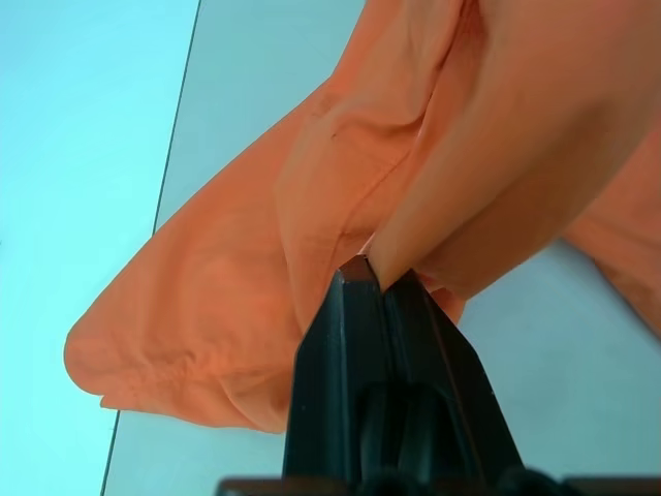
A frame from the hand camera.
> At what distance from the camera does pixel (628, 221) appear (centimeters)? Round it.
16cm
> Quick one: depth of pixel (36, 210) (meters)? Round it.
0.28m
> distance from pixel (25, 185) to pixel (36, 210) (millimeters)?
26mm
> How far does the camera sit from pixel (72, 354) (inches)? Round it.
7in
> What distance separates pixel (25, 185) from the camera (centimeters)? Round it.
29cm
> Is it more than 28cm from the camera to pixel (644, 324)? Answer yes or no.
No
